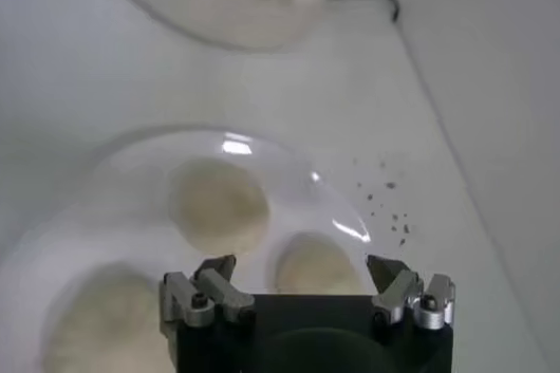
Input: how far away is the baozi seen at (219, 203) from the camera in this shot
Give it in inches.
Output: 12 in
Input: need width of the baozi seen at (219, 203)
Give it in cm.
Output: 9 cm
